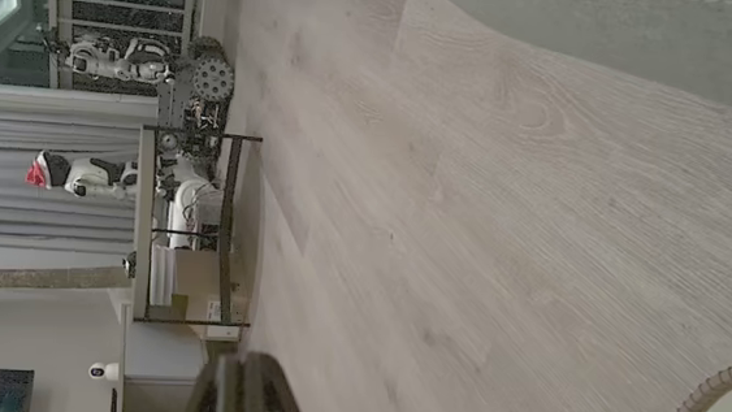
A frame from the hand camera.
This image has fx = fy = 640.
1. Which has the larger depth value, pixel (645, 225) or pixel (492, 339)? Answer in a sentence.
Pixel (492, 339) sits farther back.
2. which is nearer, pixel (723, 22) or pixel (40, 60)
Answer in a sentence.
I'd say pixel (723, 22).
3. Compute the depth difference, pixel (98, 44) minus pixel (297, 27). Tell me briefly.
By about 3.6 ft.
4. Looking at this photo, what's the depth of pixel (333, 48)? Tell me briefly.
5.6 ft.
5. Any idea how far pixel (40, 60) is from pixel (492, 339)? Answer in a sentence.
My estimate is 12.0 ft.
